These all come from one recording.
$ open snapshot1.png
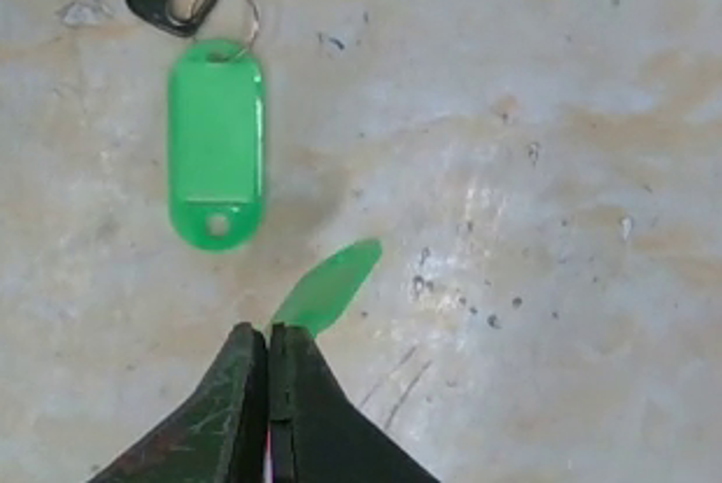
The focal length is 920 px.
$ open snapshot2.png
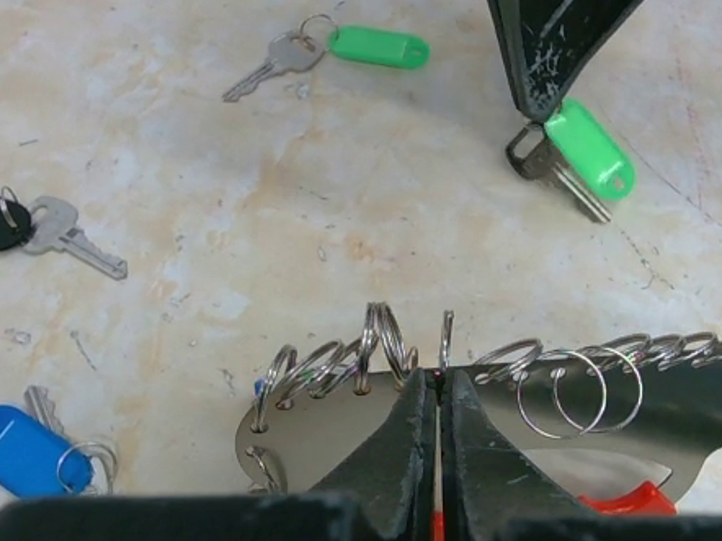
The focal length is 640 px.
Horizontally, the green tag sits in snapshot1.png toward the left.
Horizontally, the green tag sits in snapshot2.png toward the right.
